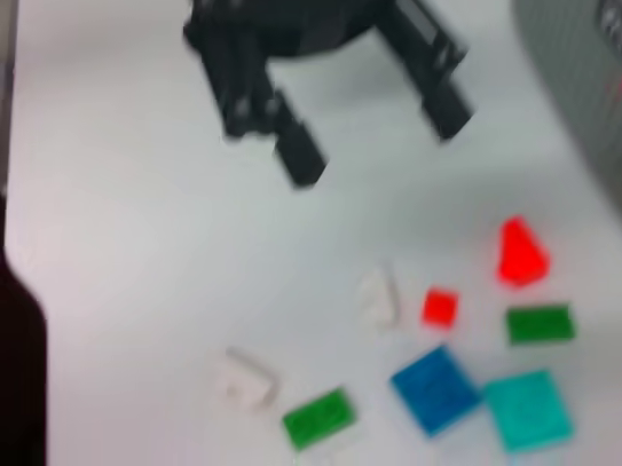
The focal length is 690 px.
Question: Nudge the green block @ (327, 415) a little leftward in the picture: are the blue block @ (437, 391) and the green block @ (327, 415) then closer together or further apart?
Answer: further apart

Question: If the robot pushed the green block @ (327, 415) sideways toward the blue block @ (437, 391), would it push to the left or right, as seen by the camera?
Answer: right

